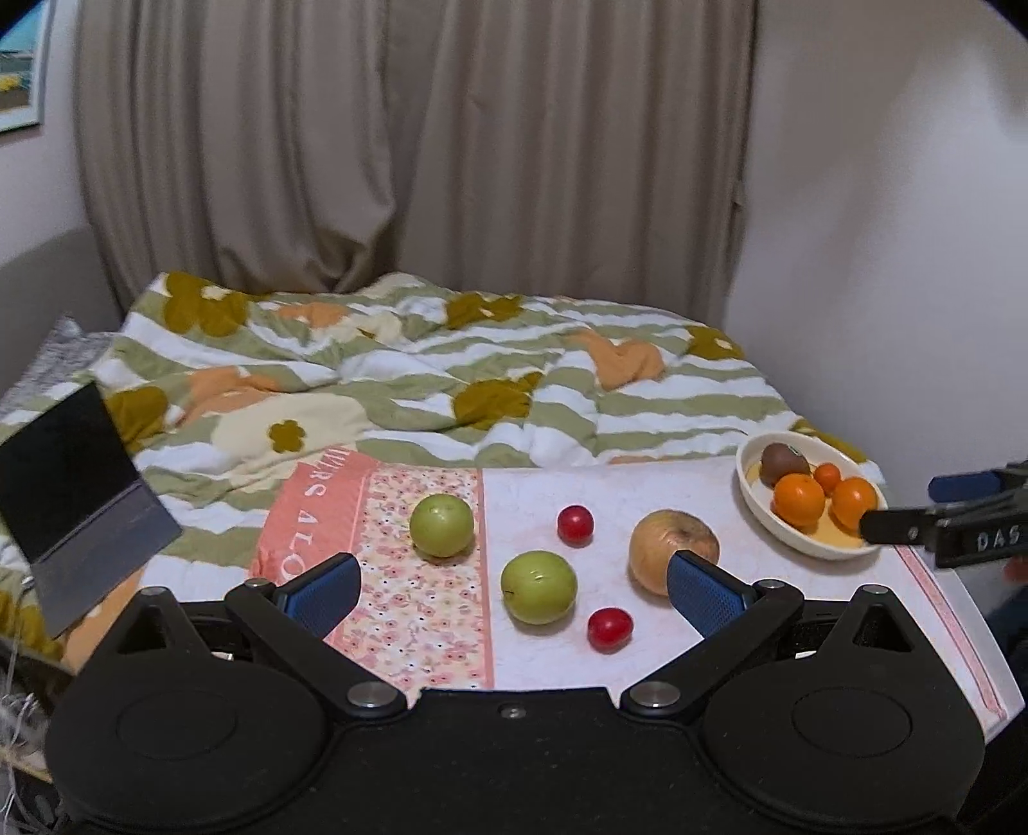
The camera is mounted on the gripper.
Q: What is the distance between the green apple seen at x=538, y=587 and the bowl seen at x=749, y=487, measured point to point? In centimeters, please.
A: ~24.8 cm
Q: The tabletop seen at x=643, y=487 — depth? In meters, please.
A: ~0.472 m
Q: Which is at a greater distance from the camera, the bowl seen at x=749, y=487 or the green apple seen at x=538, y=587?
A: The bowl
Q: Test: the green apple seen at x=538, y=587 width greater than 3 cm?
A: Yes
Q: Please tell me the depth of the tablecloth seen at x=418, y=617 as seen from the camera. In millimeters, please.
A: ~335 mm
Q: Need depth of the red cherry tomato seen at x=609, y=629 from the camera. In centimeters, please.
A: ~31.6 cm
